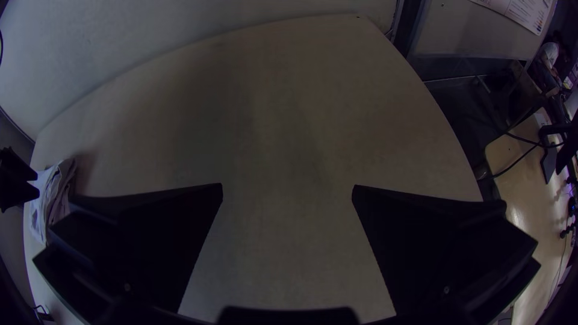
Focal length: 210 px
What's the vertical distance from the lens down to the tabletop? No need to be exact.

207 millimetres

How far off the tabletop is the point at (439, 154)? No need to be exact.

0 millimetres

